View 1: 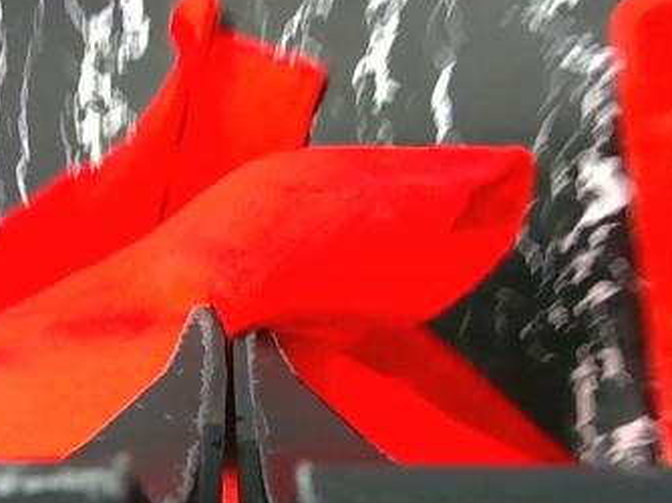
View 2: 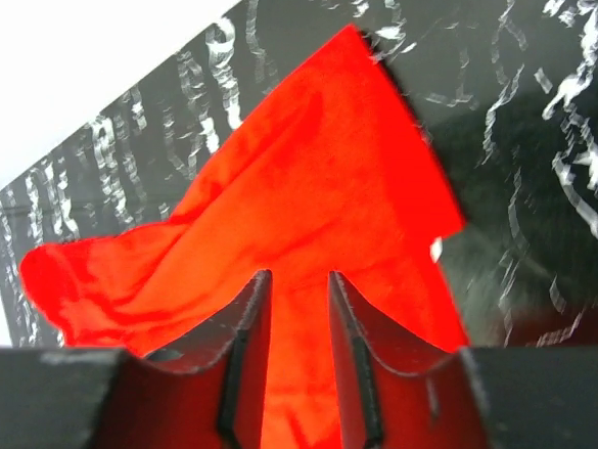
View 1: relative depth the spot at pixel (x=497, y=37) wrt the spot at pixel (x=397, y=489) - 48 cm
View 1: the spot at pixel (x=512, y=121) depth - 50 cm
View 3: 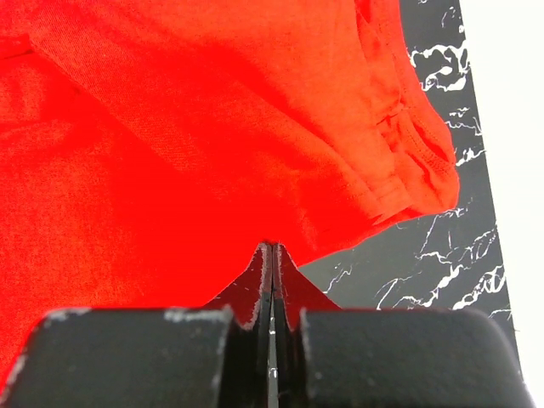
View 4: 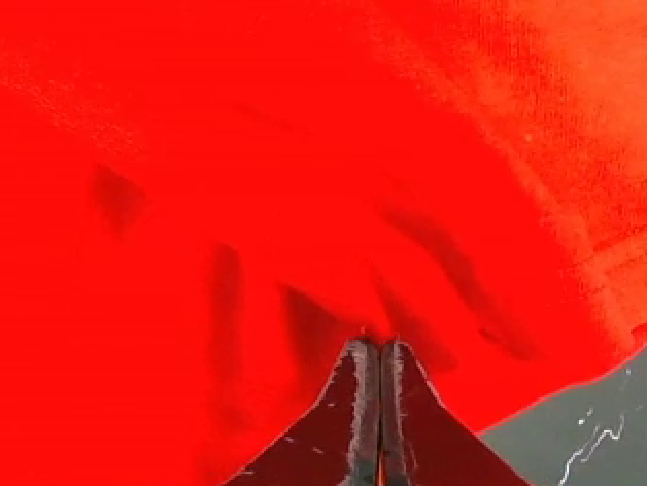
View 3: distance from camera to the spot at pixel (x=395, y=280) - 27 cm
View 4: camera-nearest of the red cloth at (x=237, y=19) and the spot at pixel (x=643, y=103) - The red cloth at (x=237, y=19)
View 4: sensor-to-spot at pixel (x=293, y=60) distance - 14 cm
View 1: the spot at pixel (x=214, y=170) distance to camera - 53 cm
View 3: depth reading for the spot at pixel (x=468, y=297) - 32 cm
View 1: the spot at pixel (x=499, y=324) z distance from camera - 48 cm
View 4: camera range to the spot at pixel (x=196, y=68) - 14 cm
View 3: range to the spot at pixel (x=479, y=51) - 30 cm
